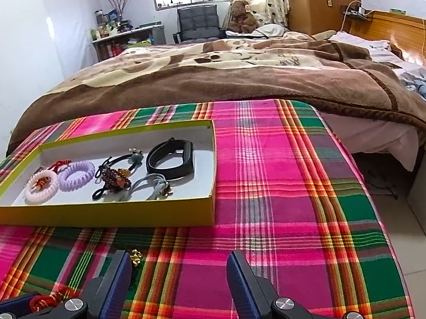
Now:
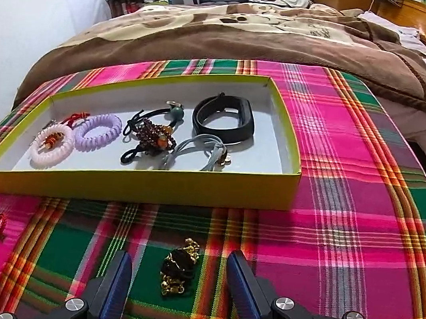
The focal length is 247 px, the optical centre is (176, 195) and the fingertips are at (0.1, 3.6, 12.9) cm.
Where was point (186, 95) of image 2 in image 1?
[146, 142]
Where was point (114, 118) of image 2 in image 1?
[89, 164]
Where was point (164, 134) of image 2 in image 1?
[121, 177]
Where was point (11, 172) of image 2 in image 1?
[10, 207]
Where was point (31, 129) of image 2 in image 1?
[25, 173]
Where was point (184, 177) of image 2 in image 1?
[134, 206]
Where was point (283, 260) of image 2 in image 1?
[204, 262]
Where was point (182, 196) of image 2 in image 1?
[133, 220]
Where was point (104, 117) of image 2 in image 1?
[82, 164]
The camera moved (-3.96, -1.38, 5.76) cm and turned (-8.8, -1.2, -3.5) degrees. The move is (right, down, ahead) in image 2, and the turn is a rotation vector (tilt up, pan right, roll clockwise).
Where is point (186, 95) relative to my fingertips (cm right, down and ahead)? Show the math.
Same point in image 1: (146, 142)
Lens distortion: too large to triangulate
Estimated depth ≈ 25.4 cm
Right of the camera ≈ 1.1 cm
Down from the camera ≈ -10.9 cm
Offset = (right, down, depth) − fingertips = (1.1, -10.9, 25.4) − (0.1, 3.6, 12.9) = (1.0, -14.5, 12.5) cm
Would closing now pinch that exact spot? no
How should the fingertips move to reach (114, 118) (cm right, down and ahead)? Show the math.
Same point in image 1: (89, 164)
Lens distortion: too large to triangulate
Estimated depth ≈ 24.6 cm
Right of the camera ≈ -6.6 cm
Down from the camera ≈ -8.1 cm
Offset = (right, down, depth) − fingertips = (-6.6, -8.1, 24.6) − (0.1, 3.6, 12.9) = (-6.7, -11.7, 11.7) cm
Would closing now pinch that exact spot? no
